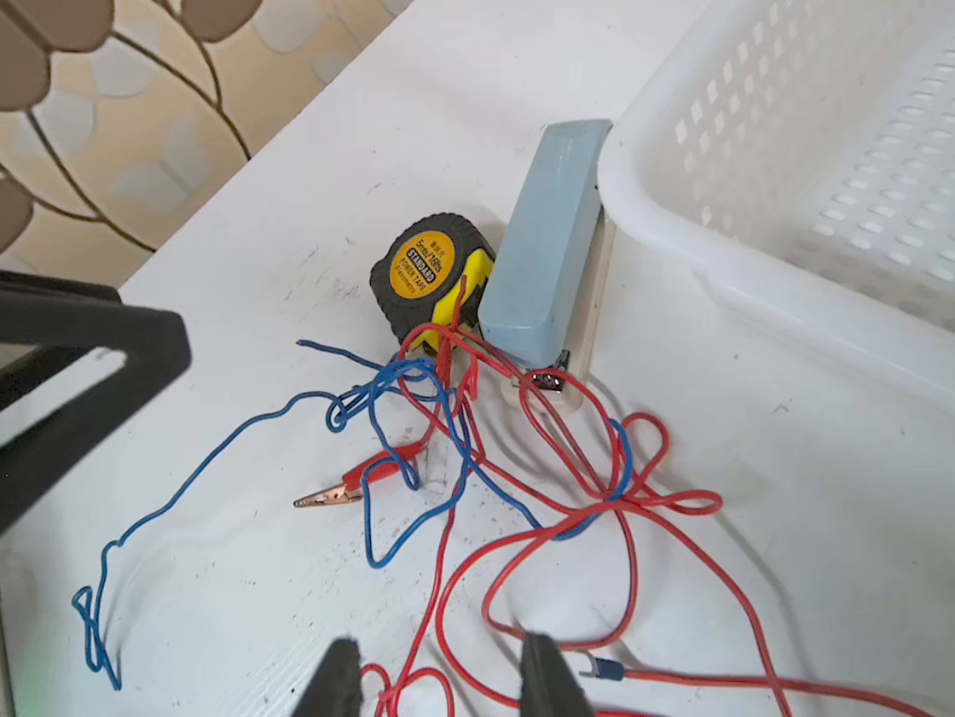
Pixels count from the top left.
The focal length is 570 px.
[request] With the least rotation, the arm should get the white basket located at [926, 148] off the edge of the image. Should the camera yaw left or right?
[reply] left
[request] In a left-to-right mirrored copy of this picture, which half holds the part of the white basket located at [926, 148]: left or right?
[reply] left
